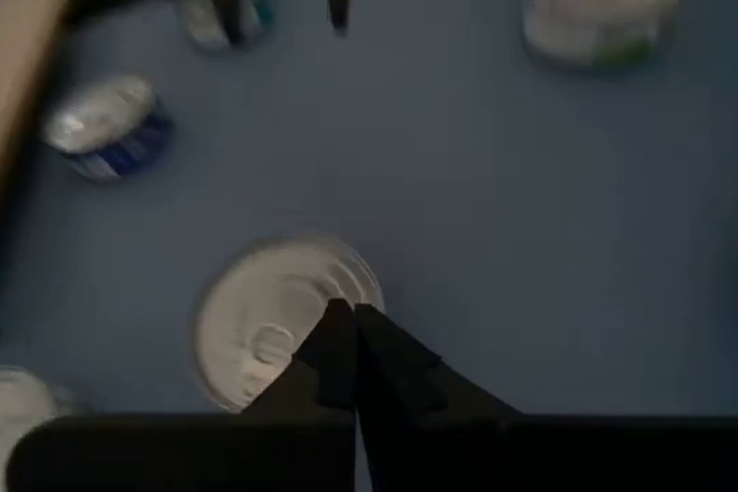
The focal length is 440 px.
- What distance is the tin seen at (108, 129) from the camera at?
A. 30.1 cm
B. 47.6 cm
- A.
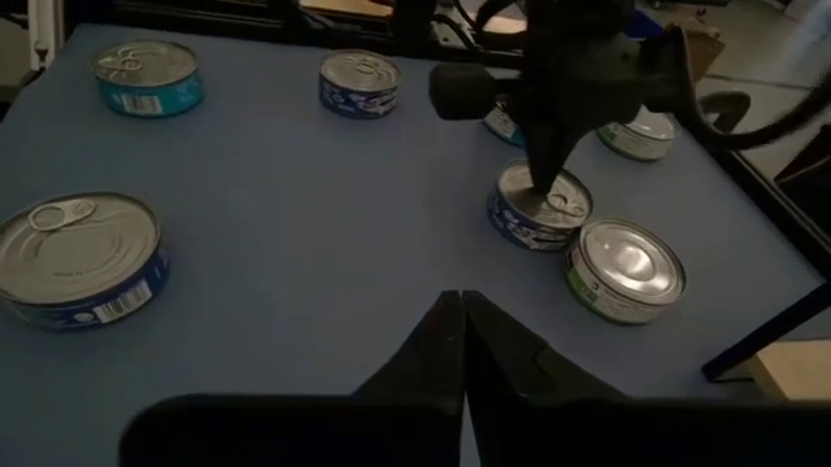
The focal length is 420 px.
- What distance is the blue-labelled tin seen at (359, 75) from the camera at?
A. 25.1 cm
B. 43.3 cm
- B.
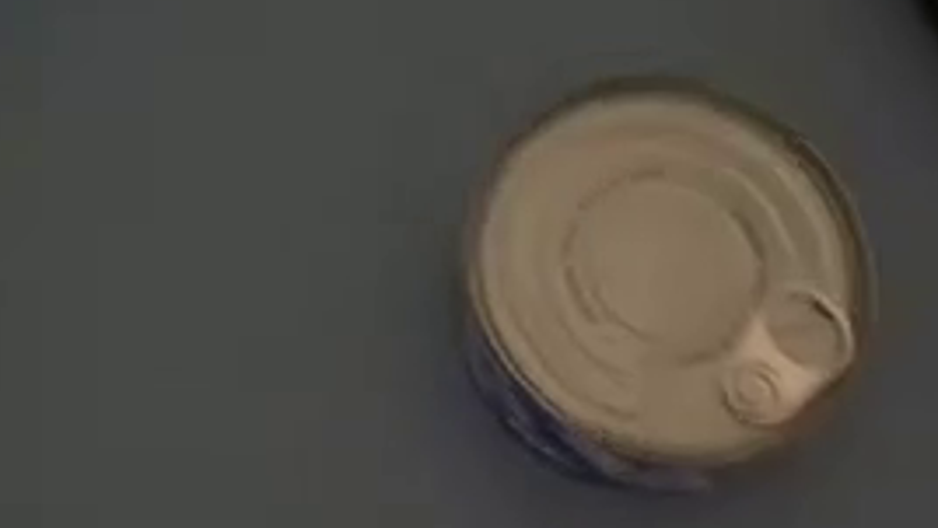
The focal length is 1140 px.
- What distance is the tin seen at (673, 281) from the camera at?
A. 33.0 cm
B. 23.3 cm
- B.
